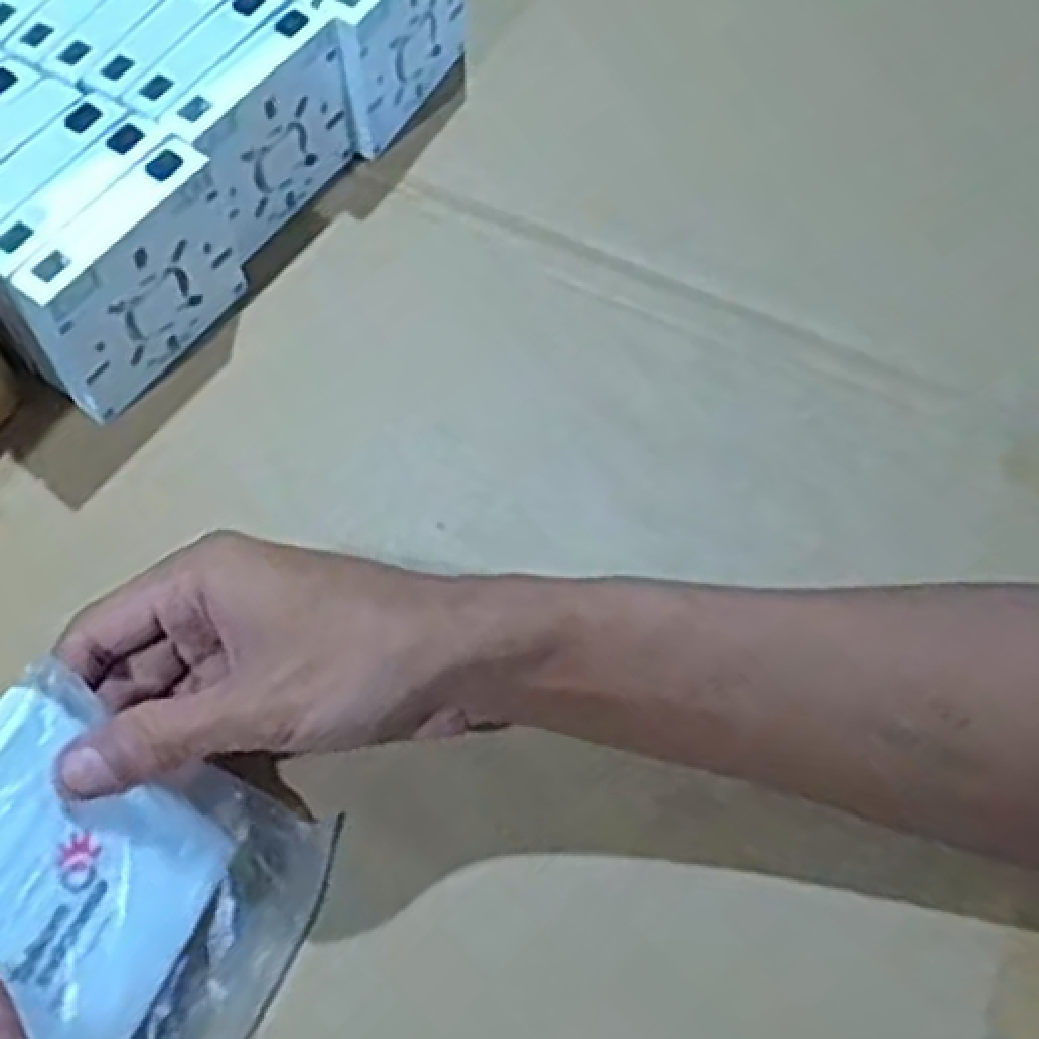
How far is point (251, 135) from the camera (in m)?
0.525
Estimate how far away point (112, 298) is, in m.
0.484
